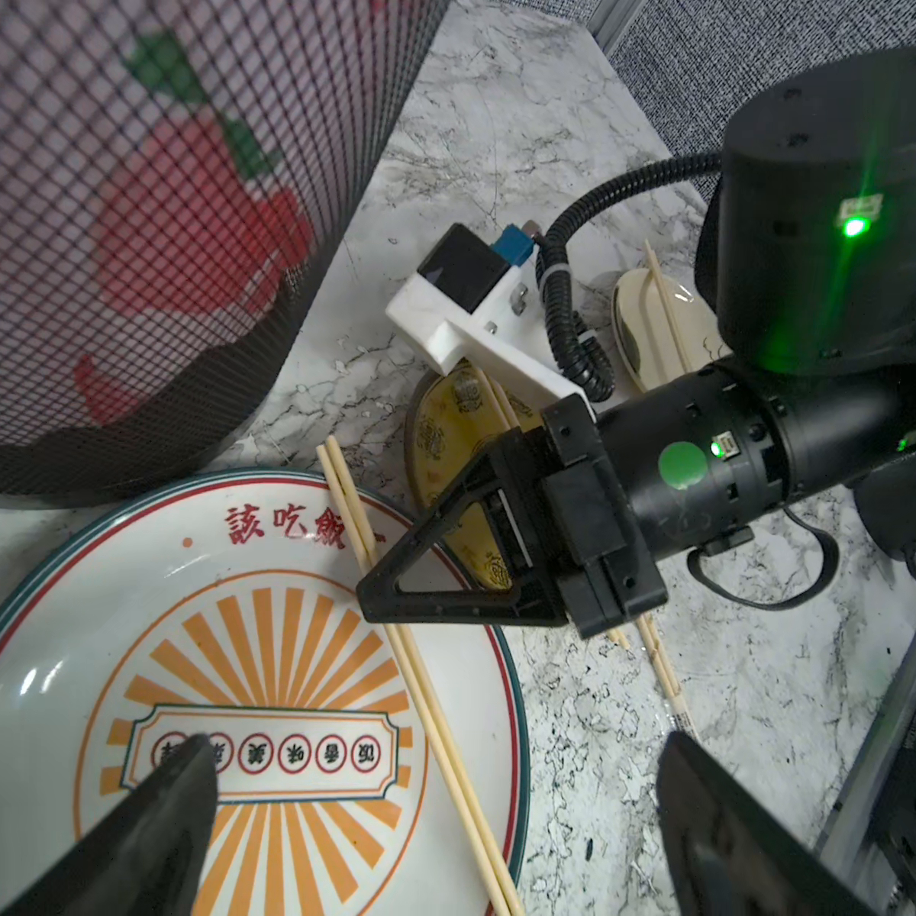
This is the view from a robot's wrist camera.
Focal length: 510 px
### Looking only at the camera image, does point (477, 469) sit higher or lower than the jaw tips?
higher

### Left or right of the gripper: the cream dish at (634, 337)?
right

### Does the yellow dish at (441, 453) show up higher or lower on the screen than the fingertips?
higher

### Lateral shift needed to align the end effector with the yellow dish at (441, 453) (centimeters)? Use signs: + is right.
0.7

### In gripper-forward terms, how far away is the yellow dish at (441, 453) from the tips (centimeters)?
18.5

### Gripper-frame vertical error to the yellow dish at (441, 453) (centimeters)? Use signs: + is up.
-2.9

